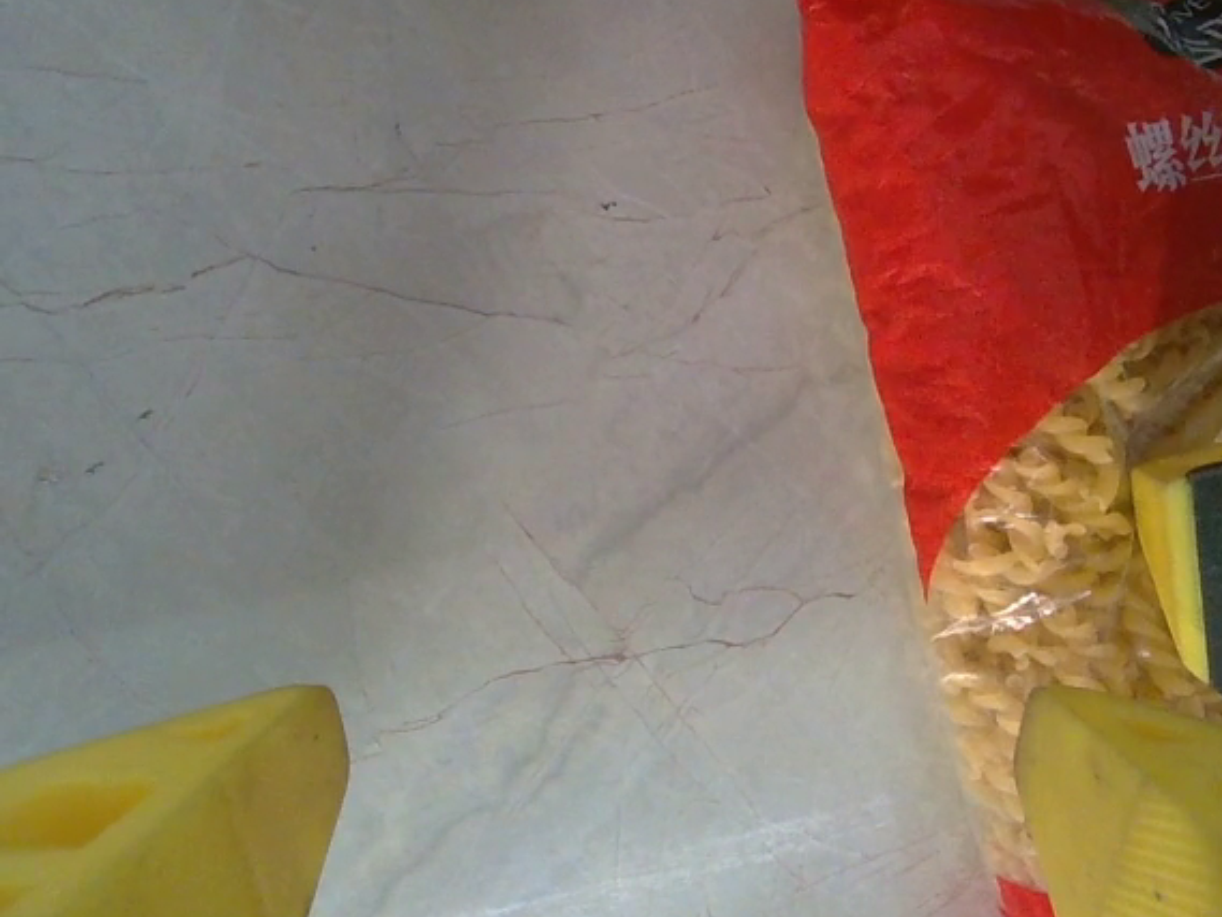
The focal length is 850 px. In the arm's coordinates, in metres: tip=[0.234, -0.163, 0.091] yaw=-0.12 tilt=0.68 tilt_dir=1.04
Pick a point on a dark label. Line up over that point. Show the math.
Dark label: at (1197, 24)
Where the gripper would land: (562, 657)
Error right in the picture ≈ 0.122 m
Error up in the picture ≈ 0.126 m
Picture right, in the arm's axes = (cos(yaw), sin(yaw)) = (cos(-0.12), sin(-0.12)) = (0.993, -0.120)
Picture up, in the arm's axes = (-sin(yaw), cos(yaw)) = (0.120, 0.993)
Move = error right · picture right + error up · picture up = 0.122 · (0.993, -0.120) + 0.126 · (0.120, 0.993) = (0.136, 0.110) m
Target = tip + move = (0.234, -0.163) + (0.136, 0.110) = (0.370, -0.053) m
Length of the move = √(0.136² + 0.110²) = 0.175 m
Lined up before moving (within 0.02 m)? 0.175 ≥ 0.02, so no
